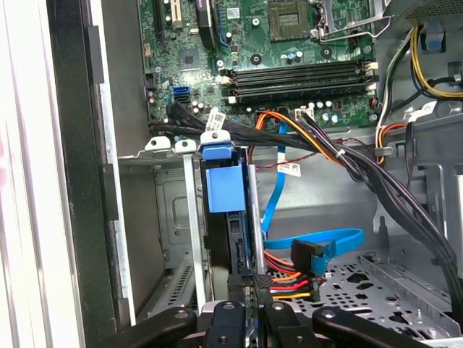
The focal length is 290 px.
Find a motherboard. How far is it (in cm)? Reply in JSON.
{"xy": [240, 57], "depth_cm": 30.6}
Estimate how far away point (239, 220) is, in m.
0.175
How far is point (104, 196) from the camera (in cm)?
15.7
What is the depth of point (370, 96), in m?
0.304
